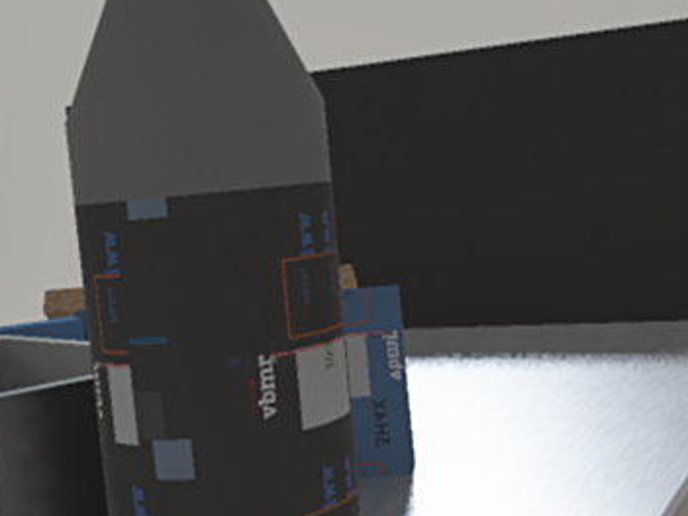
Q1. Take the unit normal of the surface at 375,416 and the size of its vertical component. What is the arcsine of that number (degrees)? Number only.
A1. 0

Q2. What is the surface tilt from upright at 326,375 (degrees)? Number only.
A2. 0

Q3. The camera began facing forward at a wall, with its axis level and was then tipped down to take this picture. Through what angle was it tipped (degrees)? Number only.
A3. 4

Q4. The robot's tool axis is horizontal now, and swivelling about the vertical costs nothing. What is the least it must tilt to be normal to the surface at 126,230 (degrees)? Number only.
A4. 0

